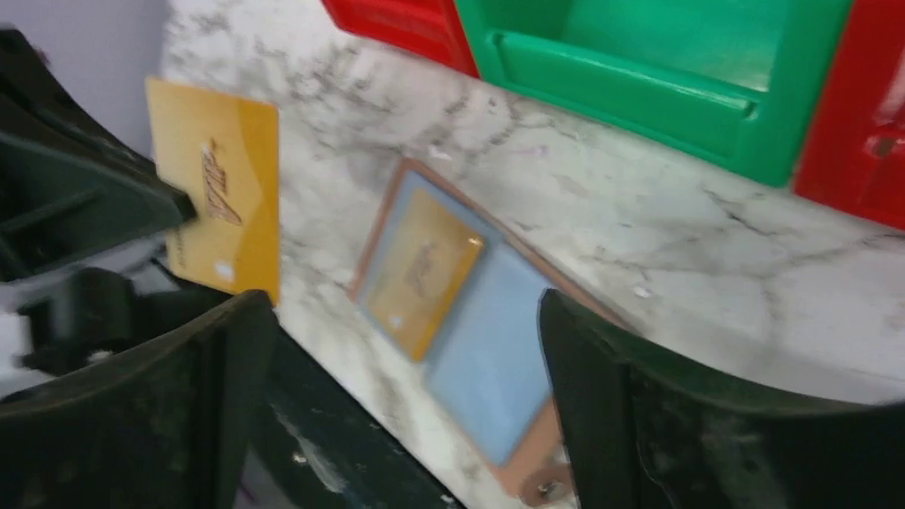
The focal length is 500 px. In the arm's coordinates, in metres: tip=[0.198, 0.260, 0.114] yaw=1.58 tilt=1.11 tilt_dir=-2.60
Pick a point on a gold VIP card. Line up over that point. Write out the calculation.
Gold VIP card: at (213, 130)
Spot straight below the gripper: (574, 280)
Offset right in the image ~ -0.067 m
Offset up in the image ~ 0.058 m
Image right, in the arm's axes = (cos(yaw), sin(yaw)) = (cos(1.58), sin(1.58)) = (-0.009, 1.000)
Image up, in the arm's axes = (-sin(yaw), cos(yaw)) = (-1.000, -0.009)
Move = offset right * image right + offset up * image up = -0.067 * (-0.009, 1.000) + 0.058 * (-1.000, -0.009) = (-0.057, -0.068) m
Target = tip + move = (0.198, 0.260) + (-0.057, -0.068) = (0.141, 0.192) m
Length of the move = sqrt((-0.057)**2 + (-0.068)**2) = 0.089 m
Lined up before moving (within 0.02 m)? 0.089 >= 0.02, so no
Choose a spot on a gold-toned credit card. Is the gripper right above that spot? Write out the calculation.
Gold-toned credit card: at (427, 263)
Spot straight below the gripper: (574, 280)
Offset right in the image ~ -0.080 m
Offset up in the image ~ 0.006 m
Image right, in the arm's axes = (cos(yaw), sin(yaw)) = (cos(1.58), sin(1.58)) = (-0.009, 1.000)
Image up, in the arm's axes = (-sin(yaw), cos(yaw)) = (-1.000, -0.009)
Move = offset right * image right + offset up * image up = -0.080 * (-0.009, 1.000) + 0.006 * (-1.000, -0.009) = (-0.005, -0.080) m
Target = tip + move = (0.198, 0.260) + (-0.005, -0.080) = (0.193, 0.180) m
Length of the move = sqrt((-0.005)**2 + (-0.080)**2) = 0.080 m
Lined up (within 0.02 m)? 0.080 >= 0.02, so no
